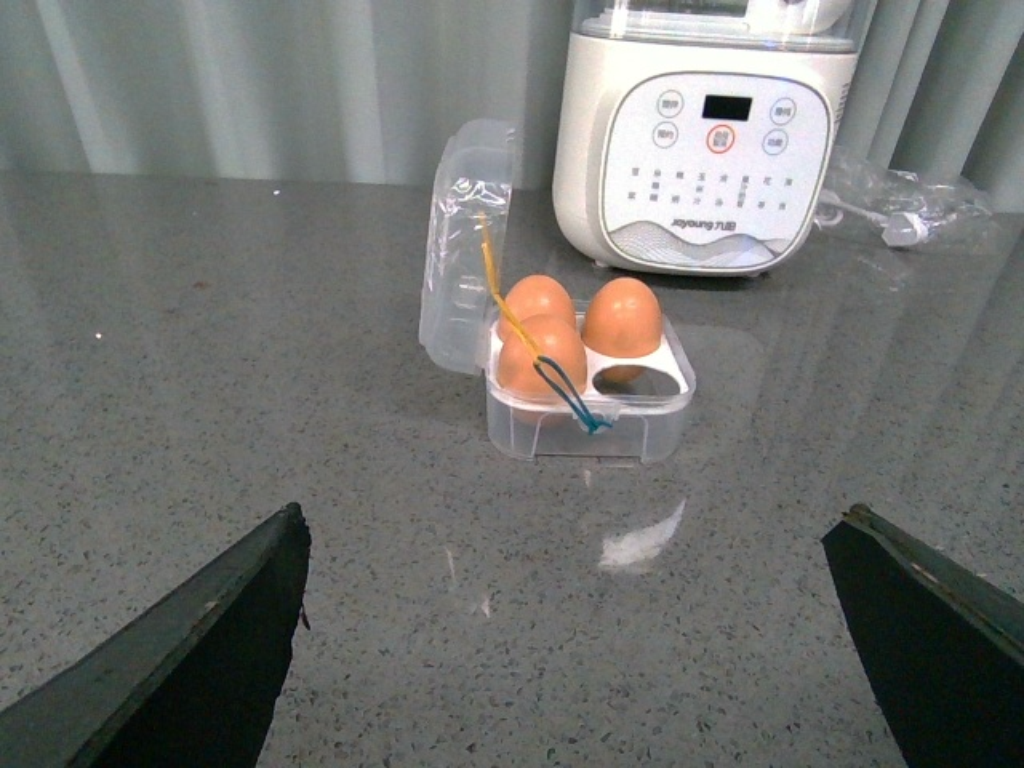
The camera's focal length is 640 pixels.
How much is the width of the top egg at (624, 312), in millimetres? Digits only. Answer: 39
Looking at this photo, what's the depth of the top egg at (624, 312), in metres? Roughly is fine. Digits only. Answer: 0.33
